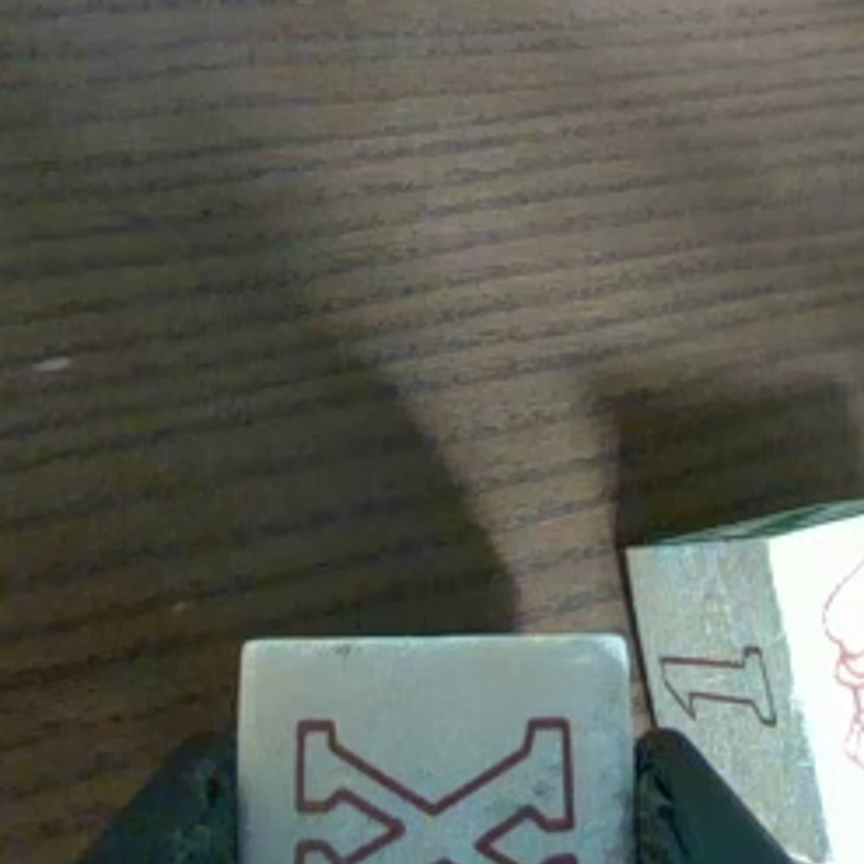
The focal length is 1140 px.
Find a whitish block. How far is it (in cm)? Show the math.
Location: (435, 746)
Opposite edges: (243, 829), (631, 829)
Apparent span = 631 - 243 = 388 px
True span ~ 2.8 cm
Depth = focal length * true span / apparent span = 1140 * 2.8 / 388 = 8.2 cm
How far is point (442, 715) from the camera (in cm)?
8.4
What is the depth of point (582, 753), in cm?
8.5
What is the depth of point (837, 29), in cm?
15.2
